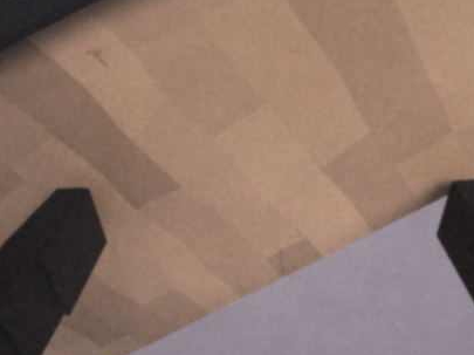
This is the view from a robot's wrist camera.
pixel (90, 323) camera range: 12.4 centimeters
pixel (160, 307) camera range: 11.9 centimeters
pixel (90, 323) lateral position vs fingertips: Left 5.8 centimeters
lateral move to align with pixel (160, 307): Left 3.4 centimeters
